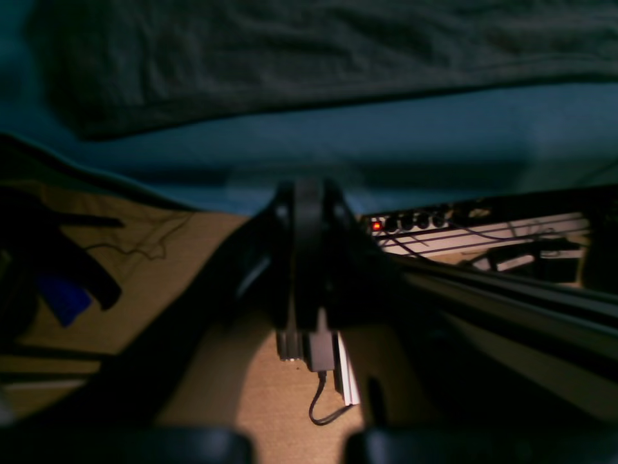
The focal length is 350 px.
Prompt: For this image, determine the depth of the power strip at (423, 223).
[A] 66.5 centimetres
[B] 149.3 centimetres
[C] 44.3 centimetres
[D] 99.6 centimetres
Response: [D]

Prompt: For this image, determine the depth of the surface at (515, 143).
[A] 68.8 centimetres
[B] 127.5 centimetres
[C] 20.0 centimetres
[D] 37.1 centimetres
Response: [C]

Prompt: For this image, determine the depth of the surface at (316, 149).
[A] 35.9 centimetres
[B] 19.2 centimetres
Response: [B]

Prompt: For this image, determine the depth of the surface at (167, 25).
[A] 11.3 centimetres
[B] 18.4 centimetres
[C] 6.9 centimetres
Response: [B]

